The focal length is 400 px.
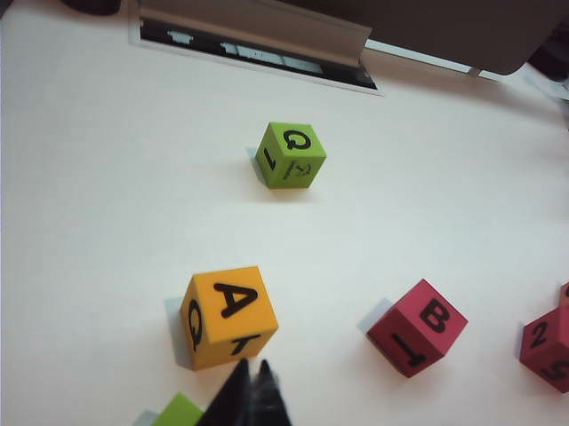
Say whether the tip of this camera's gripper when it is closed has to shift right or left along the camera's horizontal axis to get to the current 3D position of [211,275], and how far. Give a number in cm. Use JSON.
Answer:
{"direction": "left", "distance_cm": 4.7}

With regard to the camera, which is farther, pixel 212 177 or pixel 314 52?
pixel 314 52

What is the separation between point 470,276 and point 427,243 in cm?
6.0

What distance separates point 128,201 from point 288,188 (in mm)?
166

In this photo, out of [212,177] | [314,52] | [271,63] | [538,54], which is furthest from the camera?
[538,54]

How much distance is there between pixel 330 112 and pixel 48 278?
417 millimetres

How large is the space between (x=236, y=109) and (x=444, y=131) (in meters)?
0.364

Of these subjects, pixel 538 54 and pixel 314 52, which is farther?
pixel 538 54

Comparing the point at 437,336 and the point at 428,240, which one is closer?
the point at 437,336

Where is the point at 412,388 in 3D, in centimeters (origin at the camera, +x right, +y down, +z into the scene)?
(10.2, 14.7, 34.2)

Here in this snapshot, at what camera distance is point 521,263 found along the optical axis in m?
0.514

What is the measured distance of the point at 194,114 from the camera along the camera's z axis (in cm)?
46.8

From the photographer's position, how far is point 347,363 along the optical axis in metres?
0.335

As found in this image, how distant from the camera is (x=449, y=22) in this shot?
751 millimetres

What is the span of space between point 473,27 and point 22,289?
831 mm

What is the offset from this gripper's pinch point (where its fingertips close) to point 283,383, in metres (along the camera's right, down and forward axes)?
(0.002, 0.090, 0.210)

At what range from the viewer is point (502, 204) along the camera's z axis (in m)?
0.589

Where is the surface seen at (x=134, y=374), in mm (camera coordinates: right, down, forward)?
(-106, 108, 273)

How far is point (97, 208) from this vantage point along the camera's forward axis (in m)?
0.343

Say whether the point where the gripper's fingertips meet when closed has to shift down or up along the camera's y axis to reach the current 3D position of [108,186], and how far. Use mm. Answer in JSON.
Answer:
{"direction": "up", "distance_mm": 62}

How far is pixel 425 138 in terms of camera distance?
63.1cm

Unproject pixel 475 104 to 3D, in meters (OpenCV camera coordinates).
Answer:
(0.358, -0.215, 0.794)

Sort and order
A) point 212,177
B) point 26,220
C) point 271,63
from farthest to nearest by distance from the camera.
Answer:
point 271,63 → point 212,177 → point 26,220

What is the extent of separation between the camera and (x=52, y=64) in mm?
435

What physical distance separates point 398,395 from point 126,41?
0.504 m

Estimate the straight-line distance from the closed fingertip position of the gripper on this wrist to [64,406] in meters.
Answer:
0.217

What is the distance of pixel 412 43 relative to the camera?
0.771 meters
